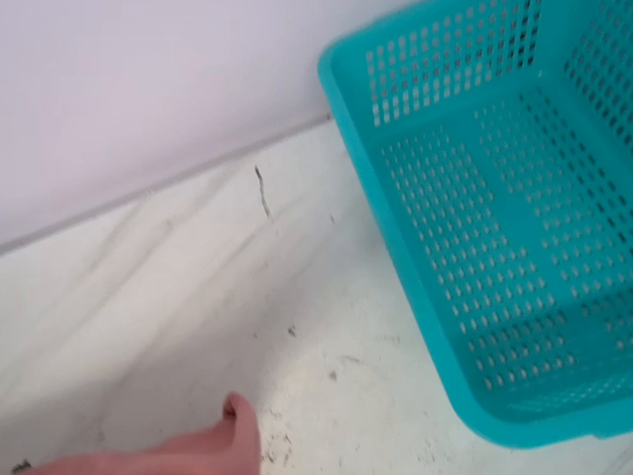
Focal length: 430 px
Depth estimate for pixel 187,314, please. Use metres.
0.432
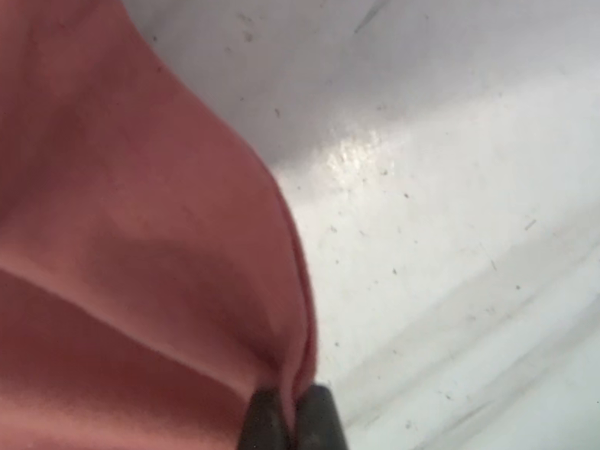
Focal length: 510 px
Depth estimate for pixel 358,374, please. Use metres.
0.179
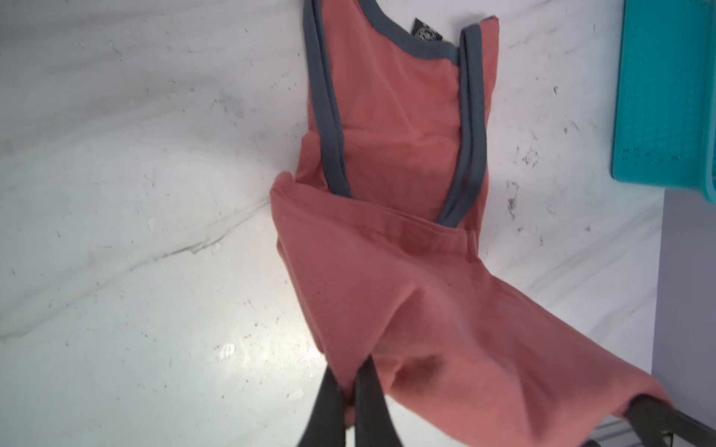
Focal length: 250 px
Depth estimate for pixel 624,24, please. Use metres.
0.386
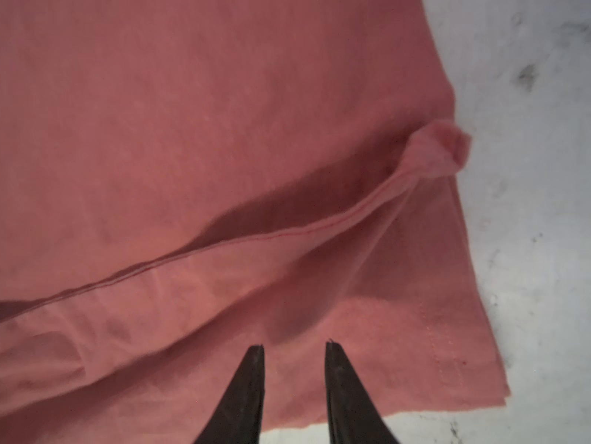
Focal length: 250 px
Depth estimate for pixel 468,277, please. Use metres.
0.110
